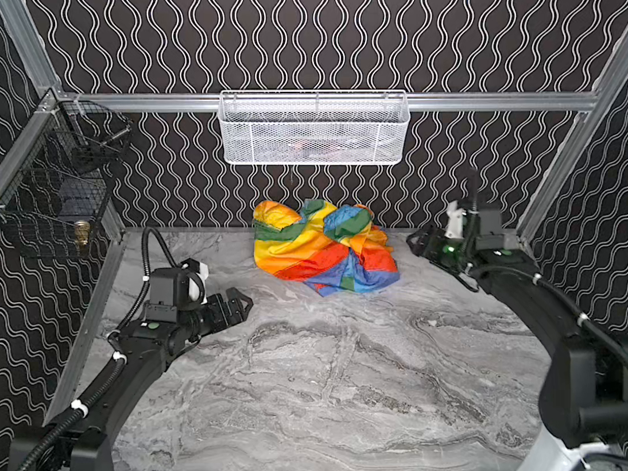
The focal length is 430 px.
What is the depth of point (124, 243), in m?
1.210
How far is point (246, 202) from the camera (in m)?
1.200
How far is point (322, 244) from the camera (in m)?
1.110
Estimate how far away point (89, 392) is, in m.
0.500
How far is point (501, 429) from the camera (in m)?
0.870
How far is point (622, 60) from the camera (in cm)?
86.3
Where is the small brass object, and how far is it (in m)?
(81, 227), 0.827 m
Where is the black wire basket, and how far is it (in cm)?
(50, 205), 94.5 cm
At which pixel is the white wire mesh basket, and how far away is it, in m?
(310, 128), 0.616 m
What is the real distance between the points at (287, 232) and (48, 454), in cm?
77.1
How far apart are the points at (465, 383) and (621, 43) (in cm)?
75.9
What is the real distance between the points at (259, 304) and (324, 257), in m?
0.204
